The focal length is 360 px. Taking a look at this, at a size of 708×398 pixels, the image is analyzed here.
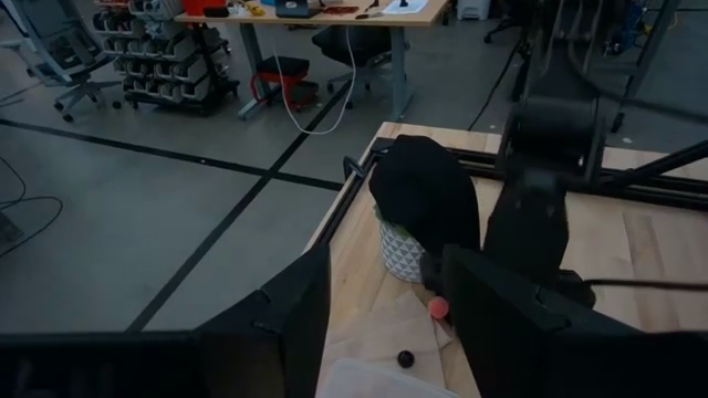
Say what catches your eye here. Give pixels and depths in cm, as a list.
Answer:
- white cup [401,253]: 59.1 cm

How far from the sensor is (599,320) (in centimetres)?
6.2

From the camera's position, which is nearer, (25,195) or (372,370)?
(372,370)

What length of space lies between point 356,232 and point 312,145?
196.8 centimetres

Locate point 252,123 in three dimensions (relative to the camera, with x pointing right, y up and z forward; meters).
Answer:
(-0.861, 0.657, 2.961)

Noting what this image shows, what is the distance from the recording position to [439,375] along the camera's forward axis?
505mm

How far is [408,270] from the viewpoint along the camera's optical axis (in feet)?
2.006

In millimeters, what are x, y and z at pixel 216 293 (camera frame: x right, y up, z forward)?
(-668, -433, 1697)

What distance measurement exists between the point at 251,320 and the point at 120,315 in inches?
78.44

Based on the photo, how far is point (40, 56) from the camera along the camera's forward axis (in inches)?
122.58

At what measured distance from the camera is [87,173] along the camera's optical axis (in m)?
2.595

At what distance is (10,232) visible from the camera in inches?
82.92

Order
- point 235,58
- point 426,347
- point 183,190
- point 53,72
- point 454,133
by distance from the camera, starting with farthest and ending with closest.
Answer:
point 235,58 > point 53,72 > point 183,190 > point 454,133 > point 426,347

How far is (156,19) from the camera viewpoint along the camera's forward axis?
265.6 centimetres

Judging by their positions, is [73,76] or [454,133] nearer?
[454,133]

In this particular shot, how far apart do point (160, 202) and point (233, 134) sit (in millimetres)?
851

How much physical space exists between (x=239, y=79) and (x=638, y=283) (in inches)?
145.02

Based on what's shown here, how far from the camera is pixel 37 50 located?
3.063m
